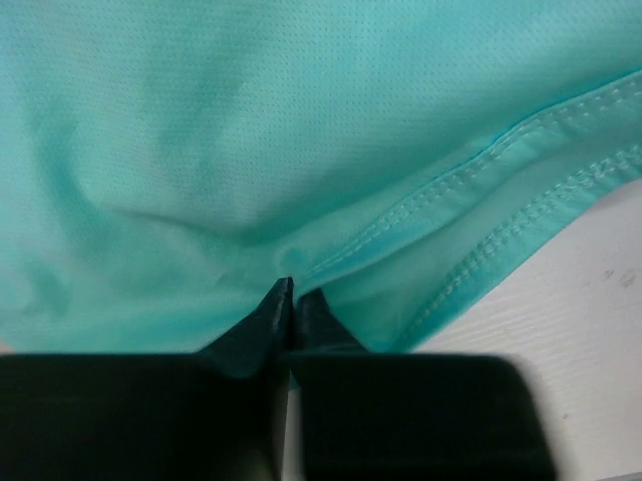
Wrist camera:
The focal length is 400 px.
Prompt: I need to know which is nearer the camera, pixel (x=404, y=383) or pixel (x=417, y=305).
Response: Pixel (x=404, y=383) sits closer.

Prompt: Pixel (x=485, y=140) is how far from the camera in inches?
Response: Pixel (x=485, y=140) sits about 4.9 inches away.

Prompt: Depth estimate for pixel (x=498, y=144), please. I need it in inches.
Response: Maybe 4.9 inches.

Prompt: Guess how far pixel (x=197, y=97) is from the lens. I need it in inches.
Response: Estimated at 4.4 inches.

Prompt: Not the pixel distance, the real one: how far is pixel (x=228, y=67) from pixel (x=197, y=97) in inches?
Response: Close to 0.5 inches.

Prompt: how about pixel (x=228, y=67), is it farther than 1.8 inches from the camera
Response: Yes

